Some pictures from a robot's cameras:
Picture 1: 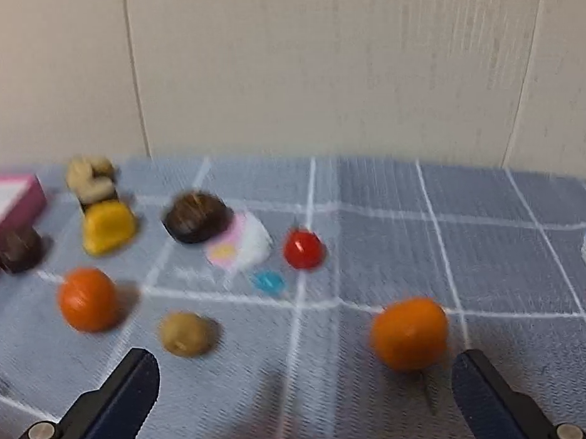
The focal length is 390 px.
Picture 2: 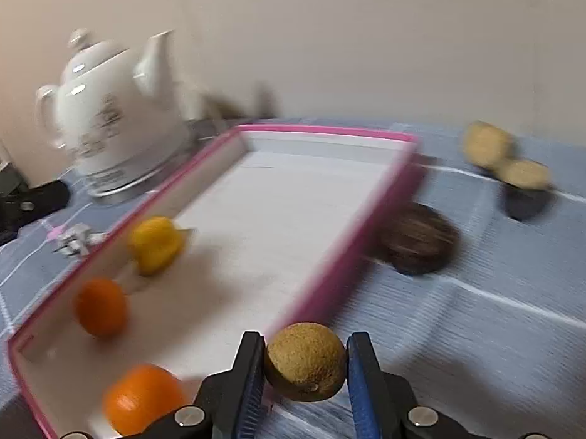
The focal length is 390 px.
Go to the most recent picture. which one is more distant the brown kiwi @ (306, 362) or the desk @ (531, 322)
That would be the desk.
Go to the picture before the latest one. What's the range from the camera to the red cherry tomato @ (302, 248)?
I'd say 9.9 inches.
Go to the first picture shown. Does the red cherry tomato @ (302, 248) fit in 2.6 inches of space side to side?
yes
